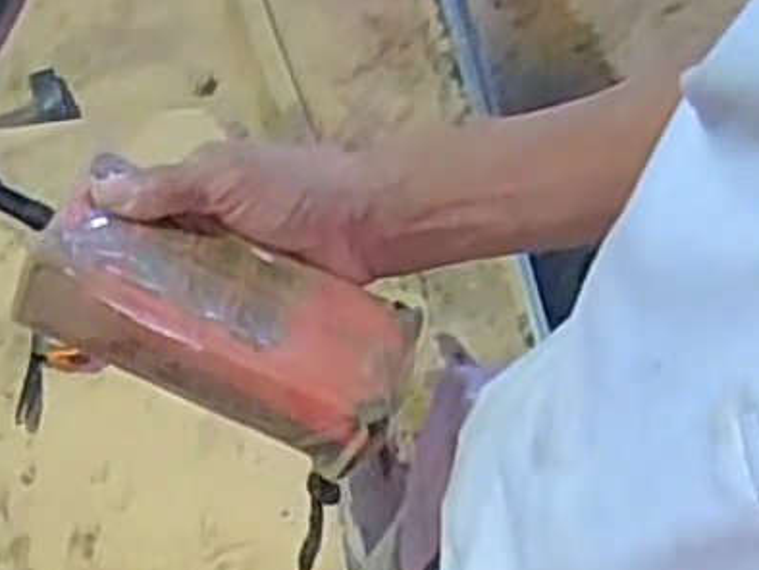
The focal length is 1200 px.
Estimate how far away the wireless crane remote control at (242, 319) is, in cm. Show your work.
Opposite edges: (38, 233), (401, 407)
Actual size across the view ≈ 17.4 cm
Size in pixels = √((401 − 38)² + (407 − 233)²) = 403 px
Depth = focal length × actual size / size in pixels = 1200 × 17.4 / 403 = 51.8 cm
